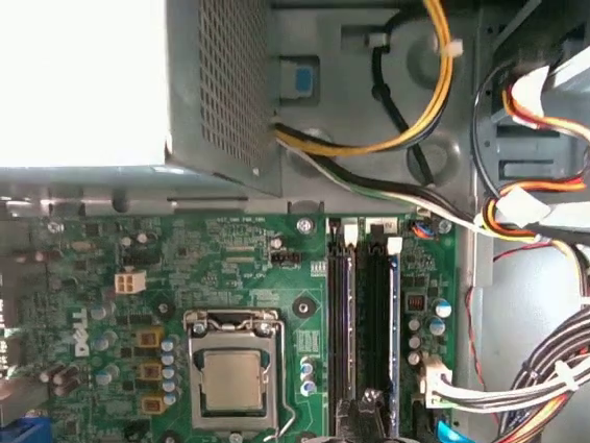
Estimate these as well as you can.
Operator: How wide do my fingers need to spread to hold the square metal-capped processor socket at pixel [232, 343]?
Options: 4.6 centimetres | 2.6 centimetres | 1.5 centimetres | 0.9 centimetres
Robot: 4.6 centimetres
Operator: Before I go further, how long is the square metal-capped processor socket at pixel [232, 343]?
Options: 3.5 centimetres | 6.6 centimetres
Robot: 6.6 centimetres
Operator: For this image, determine the depth of the square metal-capped processor socket at pixel [232, 343].
Options: 30.5 centimetres | 42.9 centimetres | 21.7 centimetres
Robot: 21.7 centimetres
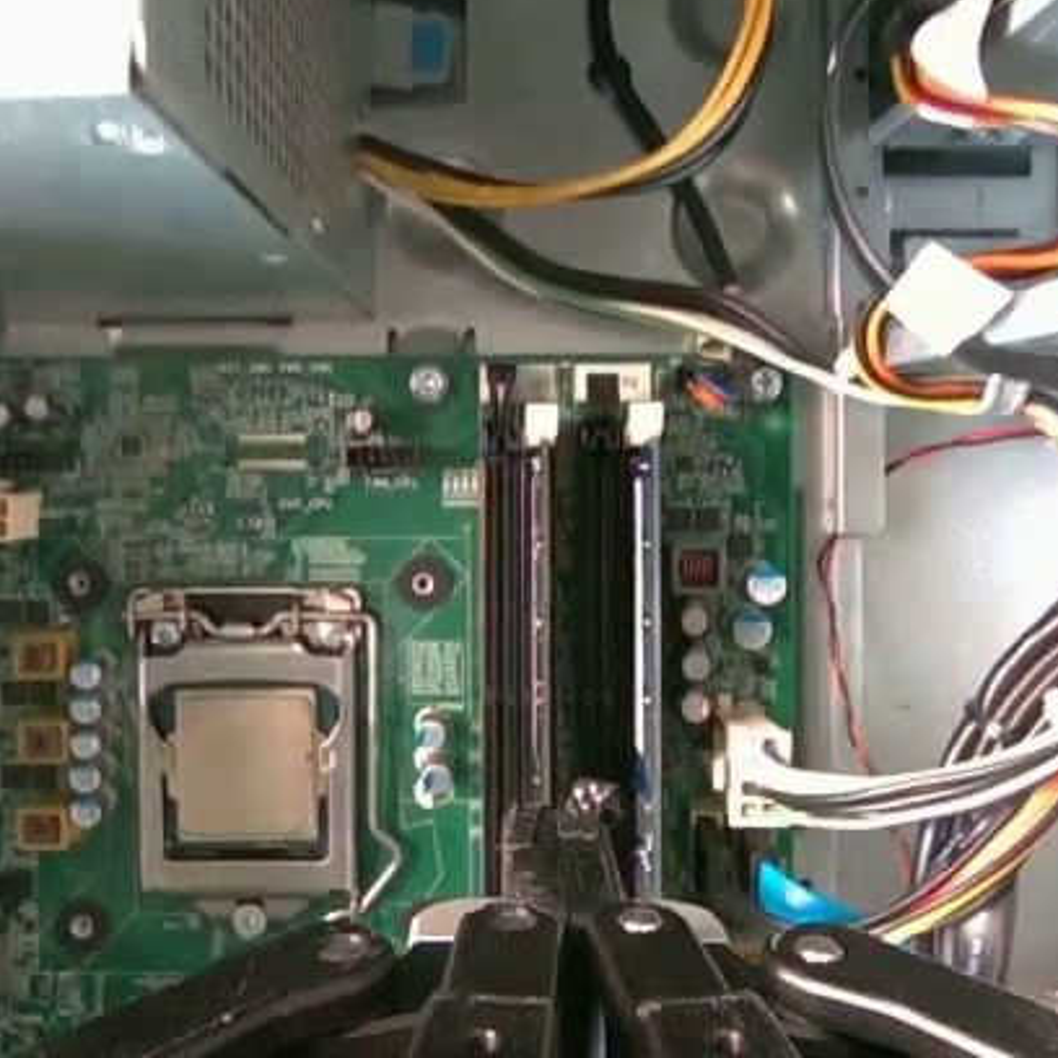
Operator: For this image, determine the depth of the square metal-capped processor socket at pixel [255, 740].
Options: 34.3 centimetres | 21.8 centimetres | 13.8 centimetres
Robot: 21.8 centimetres
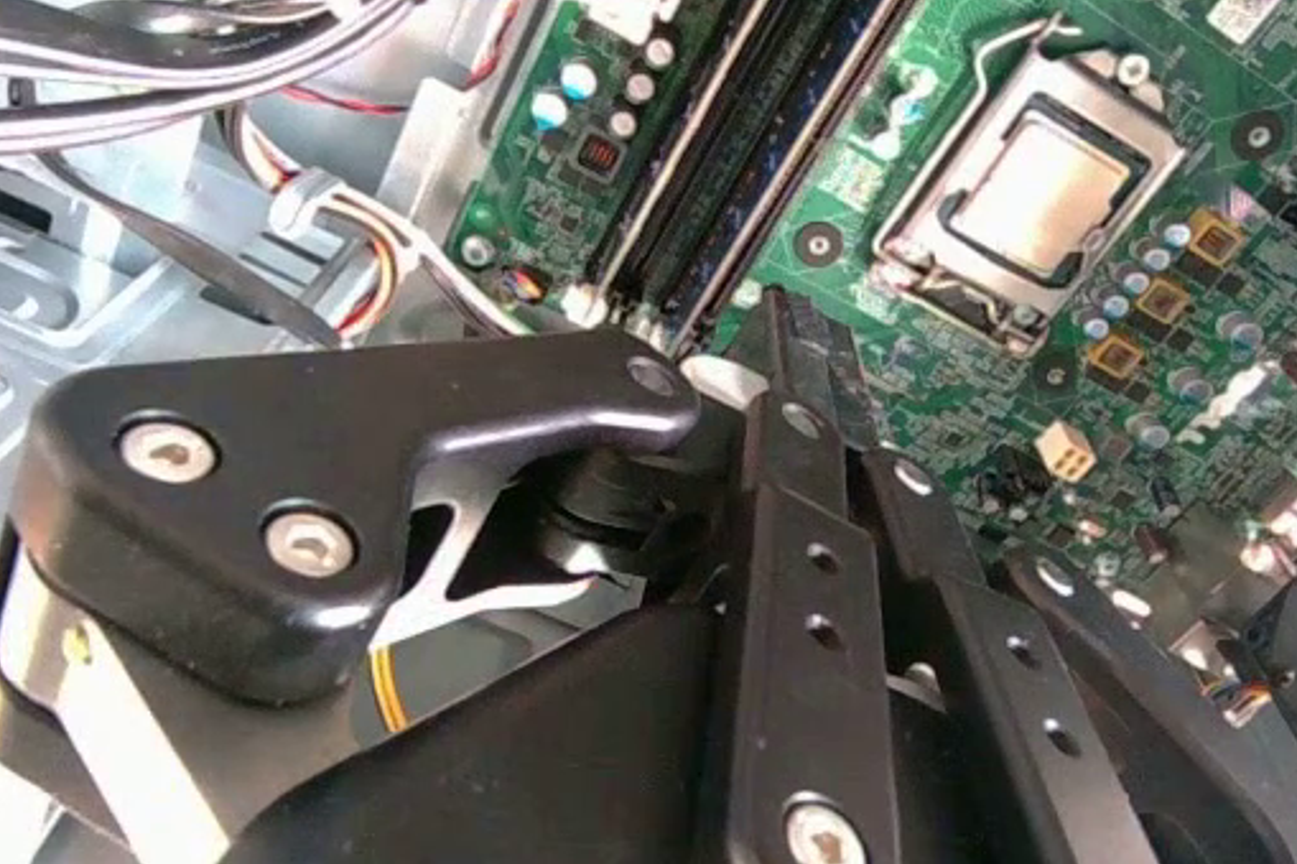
Operator: For this image, determine the depth of the motherboard at pixel [1137, 133].
Options: 11.2 centimetres | 23.2 centimetres | 5.4 centimetres
Robot: 23.2 centimetres
